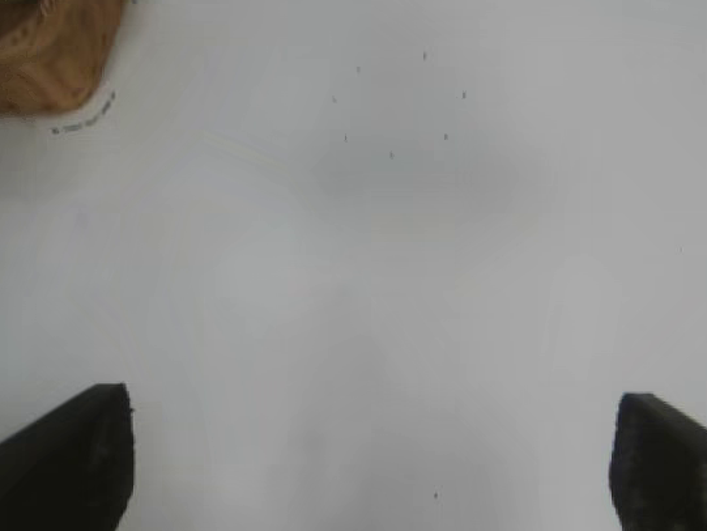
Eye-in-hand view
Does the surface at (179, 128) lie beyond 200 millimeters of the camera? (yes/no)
Yes
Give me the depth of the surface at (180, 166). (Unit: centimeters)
Approx. 40.0 centimeters
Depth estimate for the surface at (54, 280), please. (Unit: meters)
Approx. 0.372 meters
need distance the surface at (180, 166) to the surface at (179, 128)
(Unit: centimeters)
Approx. 2.8 centimeters
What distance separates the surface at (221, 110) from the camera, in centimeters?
Approx. 41.8 centimeters
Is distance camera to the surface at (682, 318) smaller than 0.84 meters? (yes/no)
Yes
